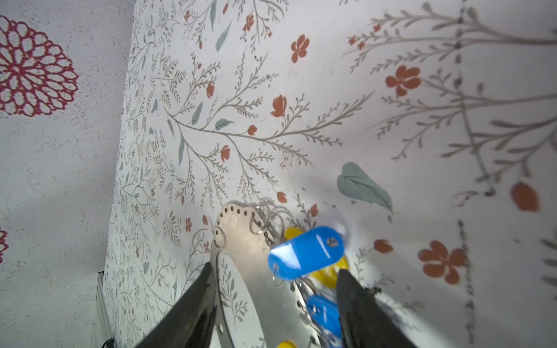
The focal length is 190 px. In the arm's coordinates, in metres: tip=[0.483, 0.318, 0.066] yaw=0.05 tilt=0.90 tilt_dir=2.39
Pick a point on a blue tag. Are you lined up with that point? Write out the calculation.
Blue tag: at (314, 250)
Going straight down, the gripper lands at: (303, 265)
Offset right in the picture ≈ 0.005 m
Offset up in the picture ≈ 0.009 m
Picture right, in the arm's axes = (cos(yaw), sin(yaw)) = (cos(0.05), sin(0.05)) = (0.999, 0.050)
Picture up, in the arm's axes = (-sin(yaw), cos(yaw)) = (-0.050, 0.999)
Move = offset right · picture right + offset up · picture up = 0.005 · (0.999, 0.050) + 0.009 · (-0.050, 0.999) = (0.005, 0.009) m
Target = tip + move = (0.483, 0.318) + (0.005, 0.009) = (0.488, 0.327) m
Length of the move = √(0.005² + 0.009²) = 0.010 m
Lined up (within 0.02 m)? 0.010 < 0.02, so yes
